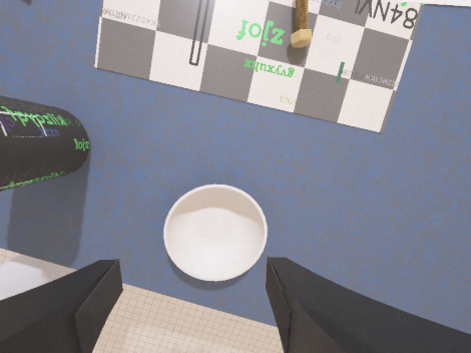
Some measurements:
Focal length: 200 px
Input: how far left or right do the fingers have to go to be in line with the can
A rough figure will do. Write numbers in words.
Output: left by thirteen centimetres
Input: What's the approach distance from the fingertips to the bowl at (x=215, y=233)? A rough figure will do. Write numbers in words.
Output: fifteen centimetres
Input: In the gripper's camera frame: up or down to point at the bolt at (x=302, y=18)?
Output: up
